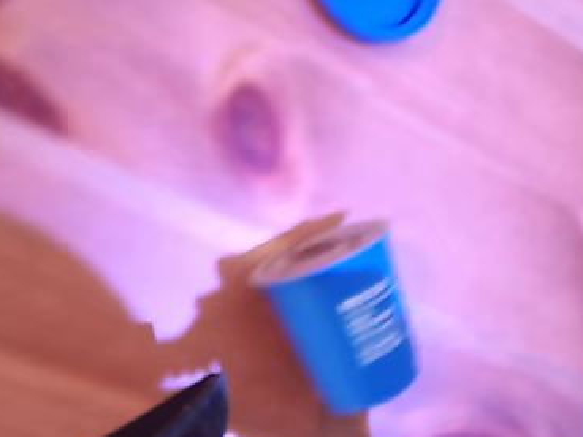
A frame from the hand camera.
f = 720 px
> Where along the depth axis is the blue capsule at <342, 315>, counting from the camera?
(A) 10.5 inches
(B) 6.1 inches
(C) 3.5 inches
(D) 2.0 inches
(B) 6.1 inches
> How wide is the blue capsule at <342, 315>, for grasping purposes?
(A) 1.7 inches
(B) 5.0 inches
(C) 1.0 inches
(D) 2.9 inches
(C) 1.0 inches
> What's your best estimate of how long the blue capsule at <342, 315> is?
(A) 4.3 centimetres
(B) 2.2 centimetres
(A) 4.3 centimetres
